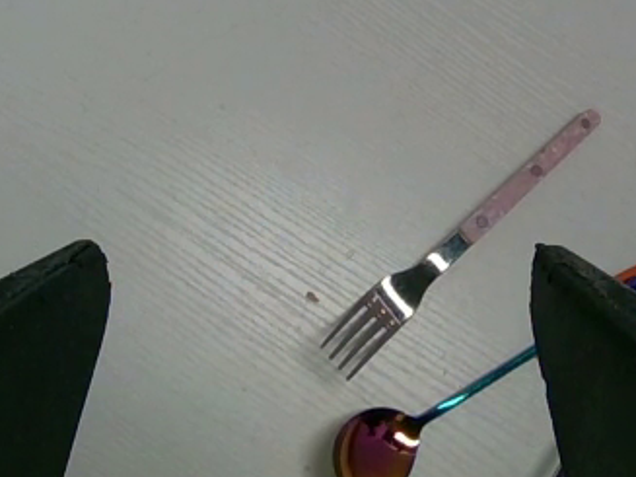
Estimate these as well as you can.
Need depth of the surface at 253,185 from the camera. about 385 mm
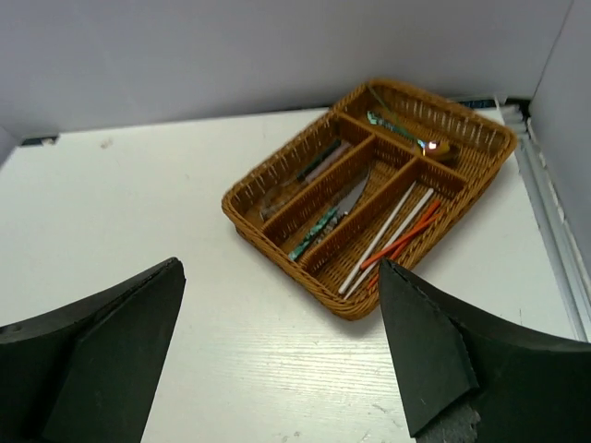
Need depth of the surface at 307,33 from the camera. about 637 mm
